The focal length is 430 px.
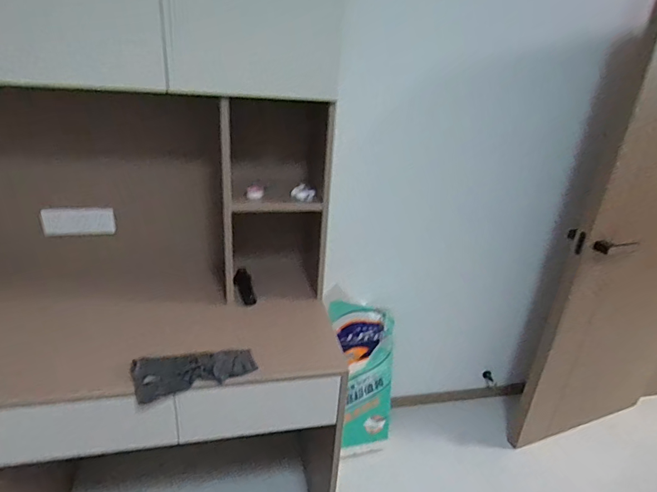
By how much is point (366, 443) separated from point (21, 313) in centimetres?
124.9

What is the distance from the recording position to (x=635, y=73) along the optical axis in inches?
53.94

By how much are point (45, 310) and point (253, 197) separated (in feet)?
2.367

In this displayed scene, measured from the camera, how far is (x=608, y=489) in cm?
152.7

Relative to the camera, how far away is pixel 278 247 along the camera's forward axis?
1342 mm

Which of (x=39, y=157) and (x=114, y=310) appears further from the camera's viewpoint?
(x=114, y=310)

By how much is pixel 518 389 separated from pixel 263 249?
4.254 ft

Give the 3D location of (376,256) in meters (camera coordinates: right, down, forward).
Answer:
(0.247, 0.056, 2.215)

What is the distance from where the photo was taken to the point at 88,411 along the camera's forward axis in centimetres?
103.3

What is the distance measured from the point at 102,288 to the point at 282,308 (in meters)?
0.588

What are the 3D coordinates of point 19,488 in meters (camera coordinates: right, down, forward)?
(-0.949, 0.744, 1.311)

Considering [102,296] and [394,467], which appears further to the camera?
[394,467]

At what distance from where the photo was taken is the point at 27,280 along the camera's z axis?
49.28 inches

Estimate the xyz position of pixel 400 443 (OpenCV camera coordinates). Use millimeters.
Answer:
(288, 790, 1710)

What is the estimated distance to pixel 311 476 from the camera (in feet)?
5.150

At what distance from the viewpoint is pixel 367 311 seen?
4.748 ft

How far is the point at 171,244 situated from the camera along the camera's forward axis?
55.29 inches

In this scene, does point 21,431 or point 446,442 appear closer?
point 21,431

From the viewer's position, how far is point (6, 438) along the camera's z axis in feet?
3.039

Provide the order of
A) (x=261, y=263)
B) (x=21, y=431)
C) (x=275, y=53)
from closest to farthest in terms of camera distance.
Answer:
(x=21, y=431) → (x=275, y=53) → (x=261, y=263)

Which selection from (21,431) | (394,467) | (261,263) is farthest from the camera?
(394,467)

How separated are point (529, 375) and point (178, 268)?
1466mm

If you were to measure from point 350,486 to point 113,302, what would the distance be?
45.51 inches
